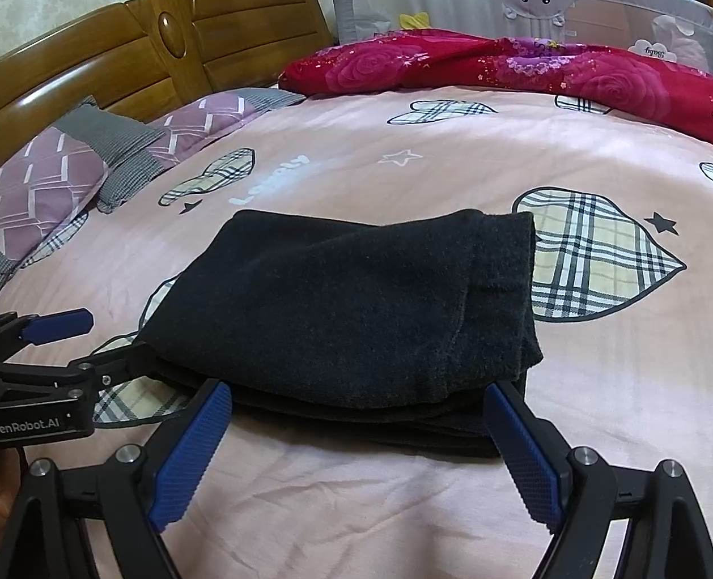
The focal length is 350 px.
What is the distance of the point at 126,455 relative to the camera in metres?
0.068

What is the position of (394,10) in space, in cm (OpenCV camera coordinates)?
(18.4, -133.0, 126.7)

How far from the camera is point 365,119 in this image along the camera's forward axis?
2.041ft

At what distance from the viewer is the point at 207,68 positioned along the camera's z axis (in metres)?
0.966

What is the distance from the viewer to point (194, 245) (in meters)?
0.379

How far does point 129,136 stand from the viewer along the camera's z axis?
621mm

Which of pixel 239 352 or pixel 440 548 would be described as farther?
pixel 239 352

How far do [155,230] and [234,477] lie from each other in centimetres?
39.4

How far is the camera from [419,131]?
0.523 metres

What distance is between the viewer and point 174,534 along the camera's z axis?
13.6 centimetres

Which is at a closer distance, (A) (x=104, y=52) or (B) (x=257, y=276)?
(B) (x=257, y=276)

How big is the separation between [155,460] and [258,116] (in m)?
0.909

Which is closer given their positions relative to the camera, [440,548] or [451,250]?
[440,548]

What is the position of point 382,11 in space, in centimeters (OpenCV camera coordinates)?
(12.9, -134.7, 129.2)

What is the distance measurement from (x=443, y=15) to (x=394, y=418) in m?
1.711

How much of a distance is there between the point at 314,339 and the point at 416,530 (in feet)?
0.346

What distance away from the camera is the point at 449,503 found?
0.459 ft

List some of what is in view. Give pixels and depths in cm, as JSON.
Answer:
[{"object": "wooden headboard", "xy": [134, 50], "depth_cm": 72.5}, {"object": "folded pants", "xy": [349, 310], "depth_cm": 16.9}]
